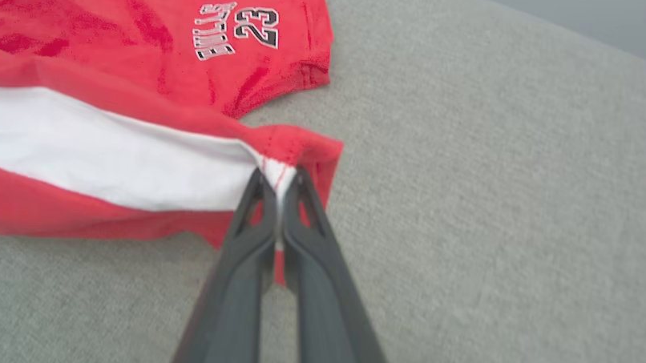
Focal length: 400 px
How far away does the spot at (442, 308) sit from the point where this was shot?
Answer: Estimated at 21.1 centimeters.
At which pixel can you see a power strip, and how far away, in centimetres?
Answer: I don't see any power strip in this image.
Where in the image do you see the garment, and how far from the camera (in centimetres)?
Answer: (12, 135), 12.3 centimeters
